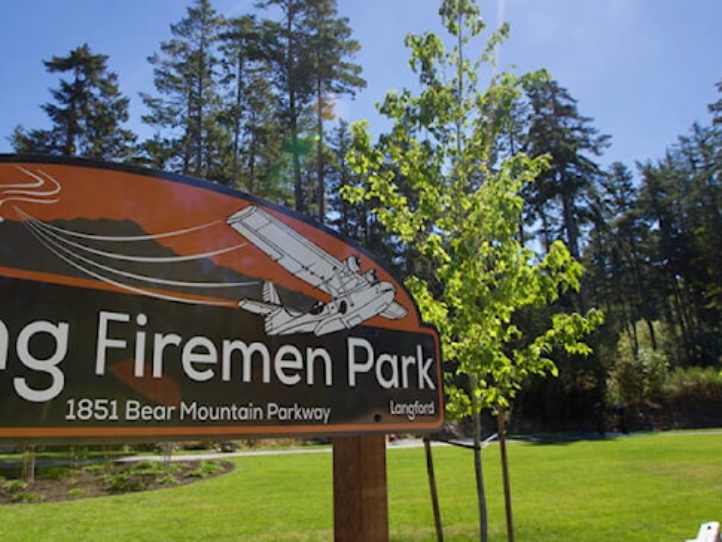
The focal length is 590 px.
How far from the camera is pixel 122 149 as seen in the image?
33.5 m

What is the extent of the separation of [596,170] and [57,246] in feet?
160

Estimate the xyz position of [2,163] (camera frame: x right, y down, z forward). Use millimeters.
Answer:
(-1068, -320, 1564)

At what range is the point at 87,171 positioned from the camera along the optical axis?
1754 mm

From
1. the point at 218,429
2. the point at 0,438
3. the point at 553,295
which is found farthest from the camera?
the point at 553,295

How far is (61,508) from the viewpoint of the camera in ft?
32.4

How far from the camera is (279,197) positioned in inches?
1497

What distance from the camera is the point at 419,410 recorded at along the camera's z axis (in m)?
2.71

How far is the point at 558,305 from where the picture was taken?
4027 cm

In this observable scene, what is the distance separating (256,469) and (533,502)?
7635 mm

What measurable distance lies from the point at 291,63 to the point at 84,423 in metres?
33.1

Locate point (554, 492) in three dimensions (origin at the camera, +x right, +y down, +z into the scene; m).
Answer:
(3.46, 4.07, 12.24)

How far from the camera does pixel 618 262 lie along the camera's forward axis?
2497 inches

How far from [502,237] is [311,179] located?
3991 cm

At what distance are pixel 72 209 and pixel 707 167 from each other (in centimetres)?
6447

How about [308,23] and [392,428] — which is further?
[308,23]

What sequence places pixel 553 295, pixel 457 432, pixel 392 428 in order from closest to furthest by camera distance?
pixel 392 428 < pixel 553 295 < pixel 457 432

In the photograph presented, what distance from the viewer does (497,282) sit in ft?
22.4

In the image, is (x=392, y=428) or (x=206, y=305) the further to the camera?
(x=392, y=428)

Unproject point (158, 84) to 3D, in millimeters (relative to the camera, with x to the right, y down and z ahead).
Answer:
(-12489, -11525, 33566)

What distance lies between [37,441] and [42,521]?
898 centimetres

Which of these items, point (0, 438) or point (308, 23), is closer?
point (0, 438)

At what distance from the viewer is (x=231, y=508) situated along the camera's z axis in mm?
10244
